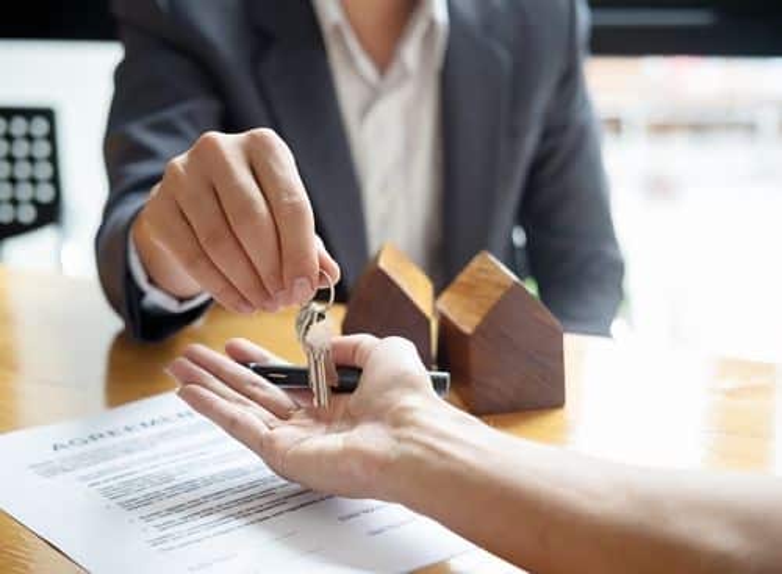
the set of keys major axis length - 9 cm
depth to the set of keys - 115 cm
